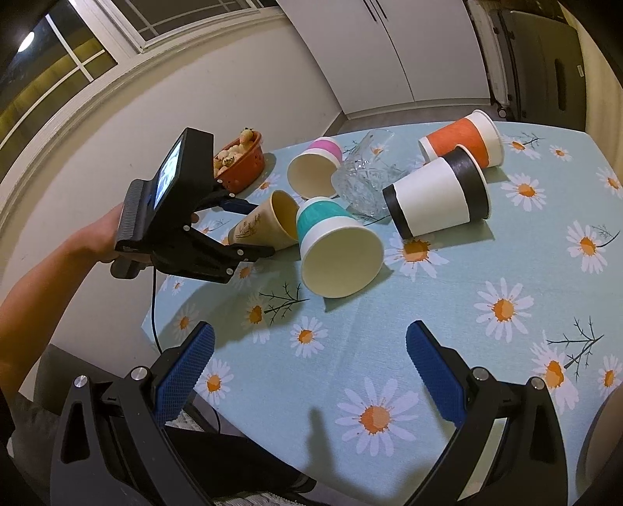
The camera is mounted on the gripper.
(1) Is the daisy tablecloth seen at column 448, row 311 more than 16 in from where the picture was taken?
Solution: Nope.
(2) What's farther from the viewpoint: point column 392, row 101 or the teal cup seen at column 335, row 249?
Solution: Point column 392, row 101.
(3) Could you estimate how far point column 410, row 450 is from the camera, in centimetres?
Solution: Approximately 11.9 cm.
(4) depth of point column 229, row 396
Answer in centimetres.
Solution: Approximately 21.8 cm.
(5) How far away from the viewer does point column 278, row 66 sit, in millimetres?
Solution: Approximately 961 mm.
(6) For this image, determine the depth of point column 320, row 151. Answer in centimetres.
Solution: Approximately 28.7 cm.
